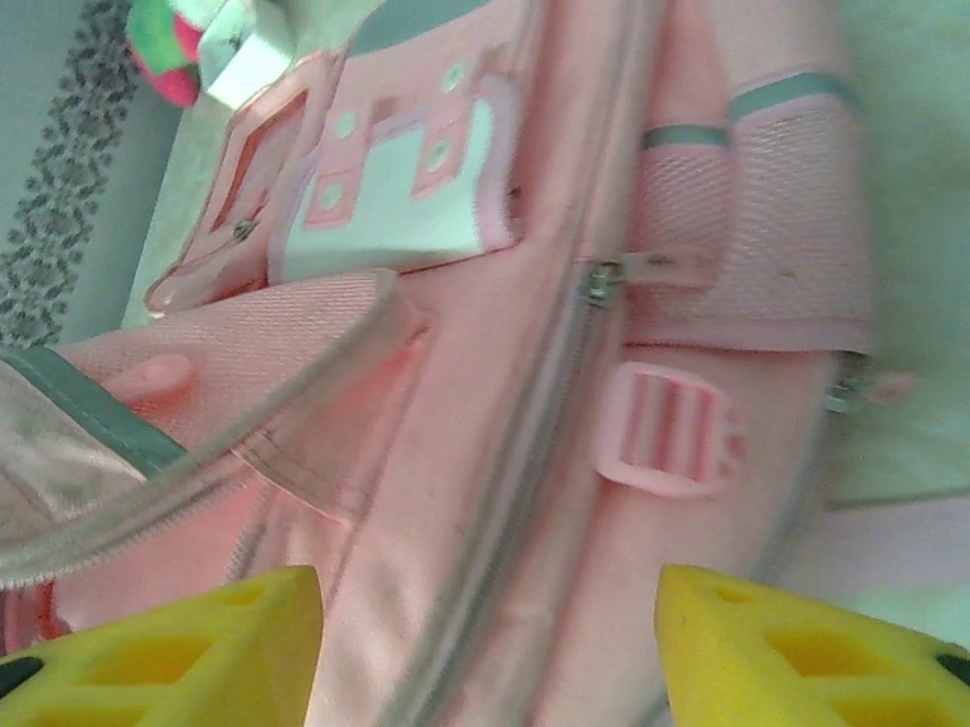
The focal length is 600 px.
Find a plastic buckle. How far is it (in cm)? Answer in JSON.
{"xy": [666, 432], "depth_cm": 15.7}
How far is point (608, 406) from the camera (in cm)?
16.0
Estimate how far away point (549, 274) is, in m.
0.173
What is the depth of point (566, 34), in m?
0.220
